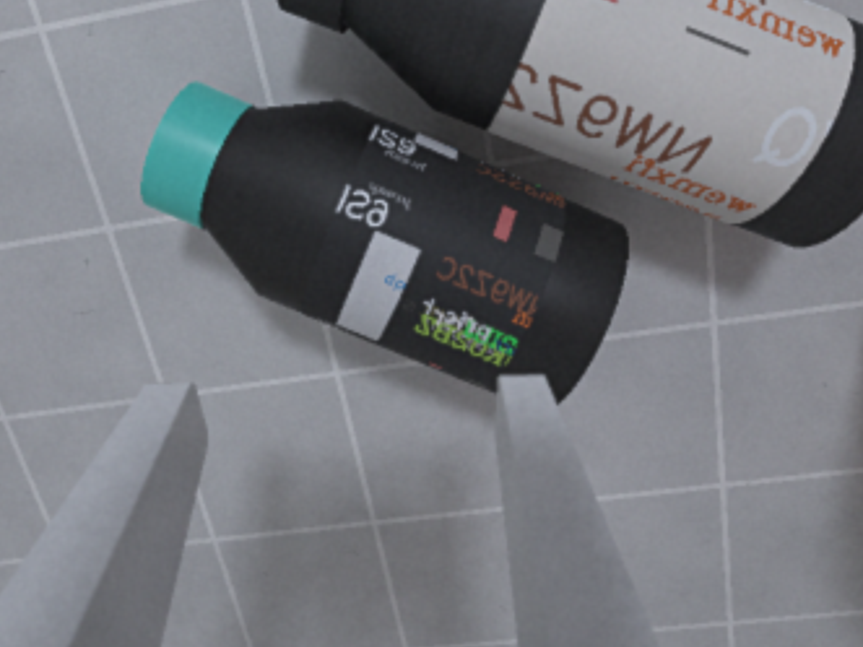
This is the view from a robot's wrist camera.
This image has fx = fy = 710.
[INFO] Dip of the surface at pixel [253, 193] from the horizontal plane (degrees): 31 deg
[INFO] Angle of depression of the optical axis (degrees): 66 deg
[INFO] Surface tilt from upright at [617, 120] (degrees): 64 deg
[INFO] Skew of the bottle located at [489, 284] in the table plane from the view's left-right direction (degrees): 23 deg
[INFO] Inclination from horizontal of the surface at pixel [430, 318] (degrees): 12 deg
